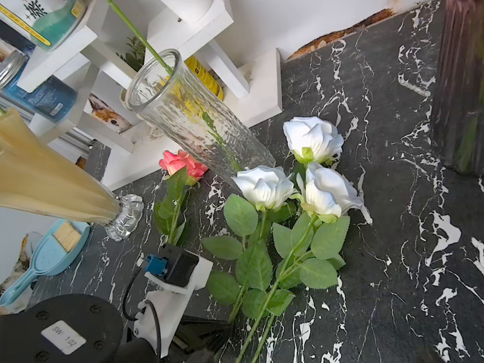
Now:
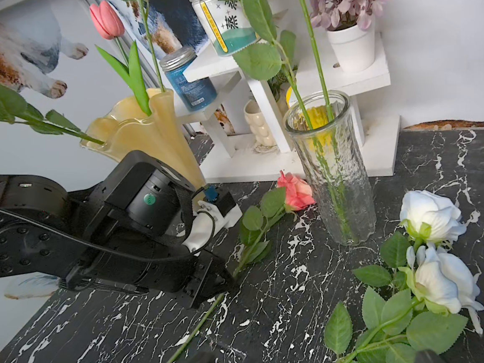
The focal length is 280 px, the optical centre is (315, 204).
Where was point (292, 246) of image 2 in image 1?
[210, 215]
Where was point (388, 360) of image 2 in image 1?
[301, 277]
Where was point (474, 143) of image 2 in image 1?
[345, 52]
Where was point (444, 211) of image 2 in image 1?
[315, 129]
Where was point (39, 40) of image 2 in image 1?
out of view
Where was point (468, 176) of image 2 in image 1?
[344, 87]
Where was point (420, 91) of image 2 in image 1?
[284, 15]
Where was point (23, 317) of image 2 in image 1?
out of view
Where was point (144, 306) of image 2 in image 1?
hidden
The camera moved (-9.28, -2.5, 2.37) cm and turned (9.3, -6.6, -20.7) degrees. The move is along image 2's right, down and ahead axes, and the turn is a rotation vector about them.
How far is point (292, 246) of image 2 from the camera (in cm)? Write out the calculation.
Match in image 1: (210, 215)
Lens distortion: small
With the camera's turn undone = (210, 215) rotated by (-9.3, 6.6, 20.7) degrees = (239, 228)
Shift in x = 239 - 292 = -53 px
Pixels from centre = 239 - 315 = -76 px
Depth = (focal length × move right - pixels from centre × move ahead) / shift = (280 × (-9.28) - (-76) × 2.37) / (-53) = (-2598.4 - (-180.12)) / (-53) = -2418.28 / (-53) = 45.6 cm
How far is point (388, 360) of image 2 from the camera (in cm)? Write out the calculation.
Match in image 1: (301, 277)
Lens distortion: small, but non-square pixels can throw off triangulation
Depth by eye ≈ 28.8 cm
